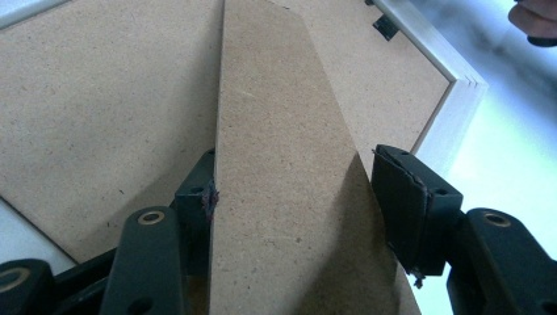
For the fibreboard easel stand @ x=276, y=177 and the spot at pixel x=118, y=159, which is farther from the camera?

The spot at pixel x=118, y=159 is further away.

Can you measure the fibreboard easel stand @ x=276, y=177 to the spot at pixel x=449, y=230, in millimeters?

Approximately 47 millimeters.

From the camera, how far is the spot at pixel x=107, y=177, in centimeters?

10.5 centimeters from the camera.

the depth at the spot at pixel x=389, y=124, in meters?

I'd say 0.159 meters.

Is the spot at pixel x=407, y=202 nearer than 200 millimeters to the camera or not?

yep

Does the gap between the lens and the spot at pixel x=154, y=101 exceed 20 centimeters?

nope

